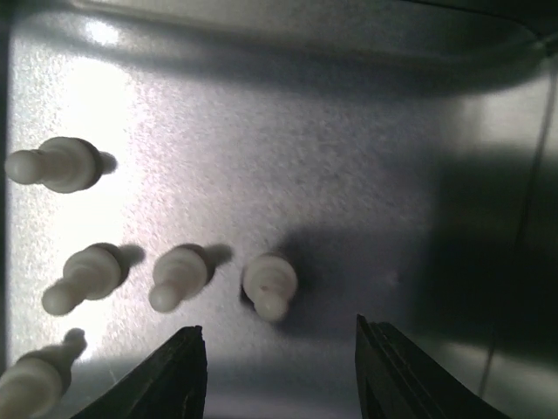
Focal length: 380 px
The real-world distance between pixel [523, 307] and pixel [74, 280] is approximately 0.133 meters.
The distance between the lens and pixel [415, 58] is 0.110 meters.
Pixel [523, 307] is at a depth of 0.116 meters.
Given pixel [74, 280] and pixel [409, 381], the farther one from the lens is pixel [74, 280].
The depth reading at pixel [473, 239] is 0.119 meters.
